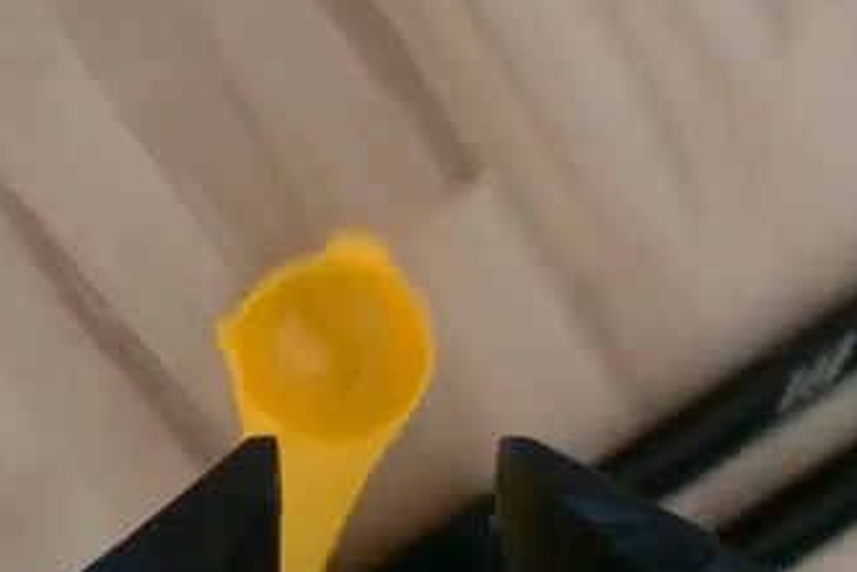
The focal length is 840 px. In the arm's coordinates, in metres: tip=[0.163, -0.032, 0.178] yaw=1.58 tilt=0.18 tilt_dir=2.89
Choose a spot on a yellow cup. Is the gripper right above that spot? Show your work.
Yellow cup: pixel (330, 348)
Going straight down, the gripper lands at: (329, 282)
Error right in the image ≈ 0.001 m
Error up in the image ≈ -0.022 m
Image right, in the arm's axes = (cos(yaw), sin(yaw)) = (cos(1.58), sin(1.58)) = (-0.009, 1.000)
Image up, in the arm's axes = (-sin(yaw), cos(yaw)) = (-1.000, -0.009)
Move = error right × image right + error up × image up = 0.001 × (-0.009, 1.000) + (-0.022) × (-1.000, -0.009) = (0.022, 0.001) m
Target = tip + move = (0.163, -0.032) + (0.022, 0.001) = (0.185, -0.031) m
Length of the move = √(0.022² + 0.001²) = 0.022 m
Lined up (within 0.02 m)? 0.022 ≥ 0.02, so no
